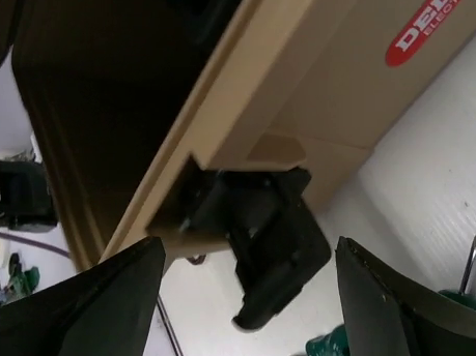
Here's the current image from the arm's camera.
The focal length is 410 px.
Question: Before grasping, the arm should get the toolbox at (x=152, y=88) into the image centre. Should the camera yaw left or right?
Answer: Left.

Question: Suppose a fan blew on the toolbox at (x=152, y=88) from the side that faces the centre of the picture. Which way would it get pushed, left or right?
Answer: Left.

